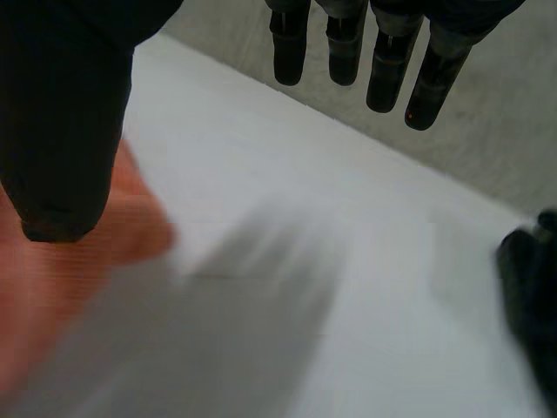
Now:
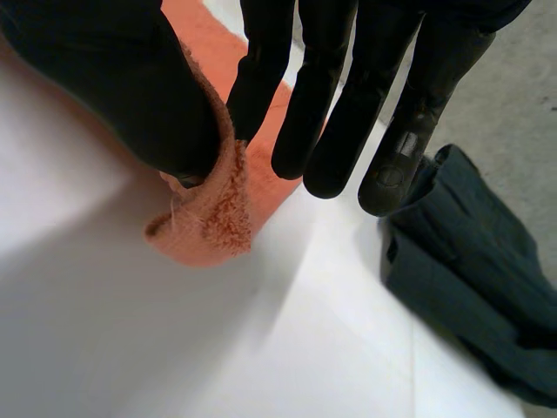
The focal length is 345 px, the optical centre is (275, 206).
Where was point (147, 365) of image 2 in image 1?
out of view
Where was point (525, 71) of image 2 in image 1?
out of view
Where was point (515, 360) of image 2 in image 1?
out of view
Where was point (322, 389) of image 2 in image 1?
out of view
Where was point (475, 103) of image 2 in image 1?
[547, 134]
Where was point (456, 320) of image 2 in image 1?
out of view
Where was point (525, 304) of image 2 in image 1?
out of view
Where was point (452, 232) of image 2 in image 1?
out of view
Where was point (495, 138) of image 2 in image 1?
out of view
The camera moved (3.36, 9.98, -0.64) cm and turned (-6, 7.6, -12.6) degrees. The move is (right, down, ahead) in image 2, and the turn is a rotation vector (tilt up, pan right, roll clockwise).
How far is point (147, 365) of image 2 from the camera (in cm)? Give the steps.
Same point in image 1: out of view, so can't triangulate
Estimated depth ≈ 13.3 cm
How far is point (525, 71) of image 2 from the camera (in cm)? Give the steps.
Same point in image 1: out of view, so can't triangulate
Estimated depth ≈ 56.9 cm
